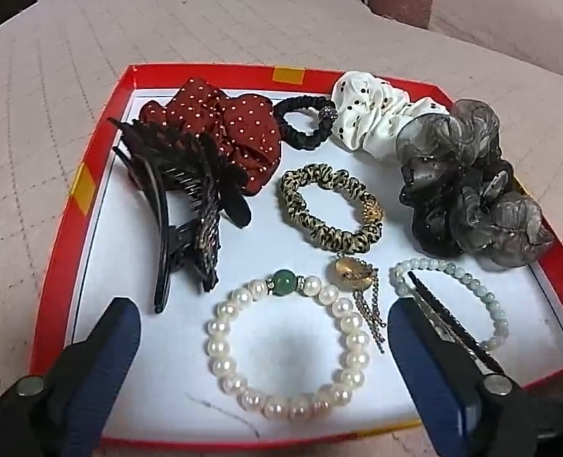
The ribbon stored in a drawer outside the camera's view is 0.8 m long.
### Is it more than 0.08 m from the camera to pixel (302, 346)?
Yes

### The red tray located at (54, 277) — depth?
0.150 m

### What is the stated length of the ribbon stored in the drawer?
The ribbon is stated to be 0.8 m long.

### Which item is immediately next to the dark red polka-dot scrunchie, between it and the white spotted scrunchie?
A thin black hair tie is between the two scrunchies.

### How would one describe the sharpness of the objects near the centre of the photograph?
Reasonably sharp, slightly soft

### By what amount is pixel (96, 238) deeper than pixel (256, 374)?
0.037 m

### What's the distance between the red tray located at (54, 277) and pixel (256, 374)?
0.094 m

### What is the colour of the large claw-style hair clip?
Black

